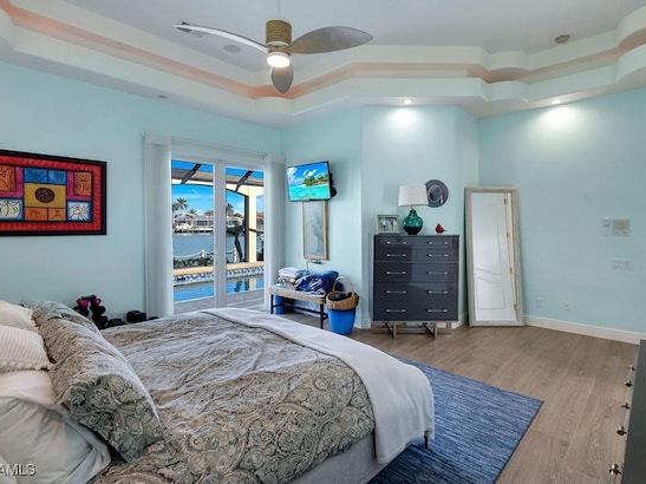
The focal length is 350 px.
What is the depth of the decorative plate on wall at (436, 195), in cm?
454.3
